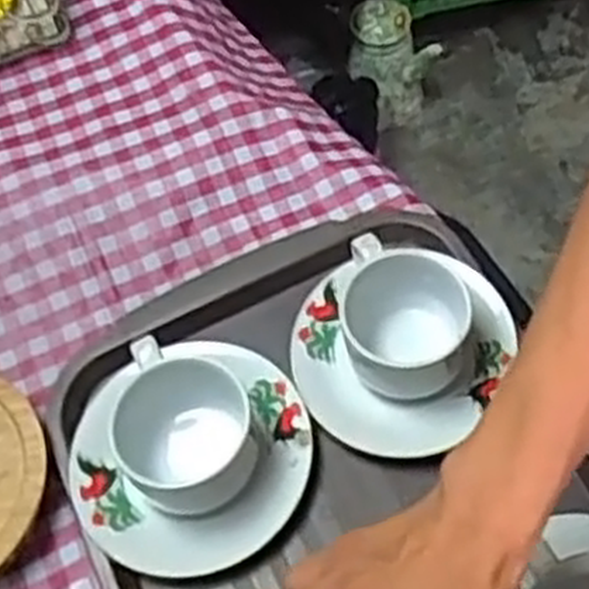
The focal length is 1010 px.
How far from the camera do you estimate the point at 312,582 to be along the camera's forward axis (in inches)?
18.99

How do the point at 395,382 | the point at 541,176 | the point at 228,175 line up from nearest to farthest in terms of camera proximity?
the point at 395,382 → the point at 228,175 → the point at 541,176

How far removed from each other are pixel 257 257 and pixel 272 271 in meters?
0.015

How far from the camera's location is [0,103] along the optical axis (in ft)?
2.531

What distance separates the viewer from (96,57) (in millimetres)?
785

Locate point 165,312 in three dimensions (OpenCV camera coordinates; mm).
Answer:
(-86, 10, 701)

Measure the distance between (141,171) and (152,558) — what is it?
27.1 cm

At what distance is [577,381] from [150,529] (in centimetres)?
31.2

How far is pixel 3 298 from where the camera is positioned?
716 mm

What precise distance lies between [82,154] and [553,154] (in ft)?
3.248

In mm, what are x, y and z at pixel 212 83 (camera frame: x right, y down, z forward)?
(-62, -161, 769)

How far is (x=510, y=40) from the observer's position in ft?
5.394

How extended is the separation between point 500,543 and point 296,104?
0.451 meters

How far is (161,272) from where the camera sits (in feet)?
2.382

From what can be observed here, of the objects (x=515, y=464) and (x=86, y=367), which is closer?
(x=515, y=464)

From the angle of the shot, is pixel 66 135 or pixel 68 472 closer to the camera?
pixel 68 472

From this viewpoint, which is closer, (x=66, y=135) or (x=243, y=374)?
(x=243, y=374)

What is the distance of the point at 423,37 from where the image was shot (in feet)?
5.273

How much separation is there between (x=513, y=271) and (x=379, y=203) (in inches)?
30.80

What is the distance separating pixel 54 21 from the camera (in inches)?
30.58

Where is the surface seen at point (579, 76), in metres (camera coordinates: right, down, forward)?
(0.476, -0.364, 1.625)

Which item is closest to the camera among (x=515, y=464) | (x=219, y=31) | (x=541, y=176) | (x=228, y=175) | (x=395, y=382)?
(x=515, y=464)

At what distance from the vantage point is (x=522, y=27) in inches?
65.04
